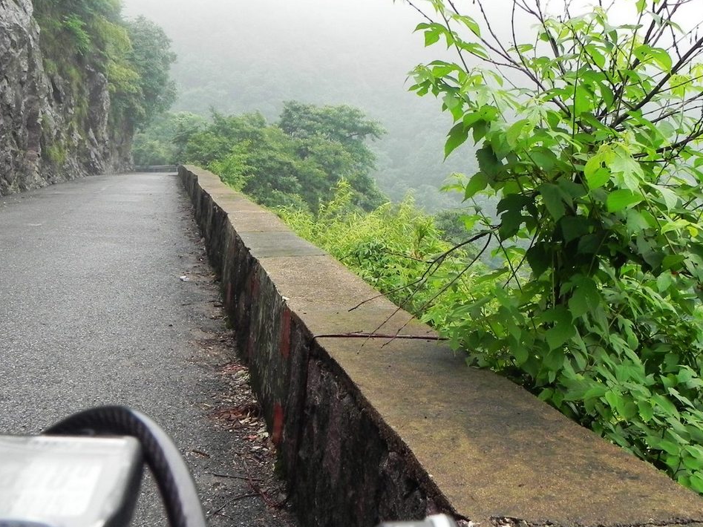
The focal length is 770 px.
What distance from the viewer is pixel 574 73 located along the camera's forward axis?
8.09ft

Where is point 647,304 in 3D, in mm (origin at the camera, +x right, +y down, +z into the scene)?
(1138, 159, 2956)

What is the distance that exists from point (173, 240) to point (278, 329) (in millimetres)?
6649

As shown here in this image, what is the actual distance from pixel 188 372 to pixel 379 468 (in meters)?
2.58

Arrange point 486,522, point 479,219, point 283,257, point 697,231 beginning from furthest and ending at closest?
point 283,257 > point 479,219 > point 697,231 > point 486,522

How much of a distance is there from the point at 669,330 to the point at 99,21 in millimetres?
31279

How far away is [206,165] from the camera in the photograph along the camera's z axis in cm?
3377

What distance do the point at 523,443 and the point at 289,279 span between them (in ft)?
6.58

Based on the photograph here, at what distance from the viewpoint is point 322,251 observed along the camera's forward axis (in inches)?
187

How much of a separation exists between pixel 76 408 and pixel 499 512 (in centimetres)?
266

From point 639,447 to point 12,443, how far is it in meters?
2.43

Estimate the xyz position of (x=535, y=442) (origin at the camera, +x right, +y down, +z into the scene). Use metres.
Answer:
(0.46, 0.44, 1.89)

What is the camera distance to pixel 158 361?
4443 mm

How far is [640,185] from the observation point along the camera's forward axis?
7.16ft

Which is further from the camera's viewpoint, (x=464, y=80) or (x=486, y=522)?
(x=464, y=80)

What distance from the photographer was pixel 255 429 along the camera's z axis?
3.51 metres

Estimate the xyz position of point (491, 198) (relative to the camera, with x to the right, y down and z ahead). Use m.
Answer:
(0.49, -0.23, 2.73)

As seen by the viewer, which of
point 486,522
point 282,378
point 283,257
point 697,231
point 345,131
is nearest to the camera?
point 486,522

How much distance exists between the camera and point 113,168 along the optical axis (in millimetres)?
41638

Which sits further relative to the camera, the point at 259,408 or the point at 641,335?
the point at 259,408

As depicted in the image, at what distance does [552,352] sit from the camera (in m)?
2.35

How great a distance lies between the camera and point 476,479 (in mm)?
1634

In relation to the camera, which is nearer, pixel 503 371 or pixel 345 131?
pixel 503 371
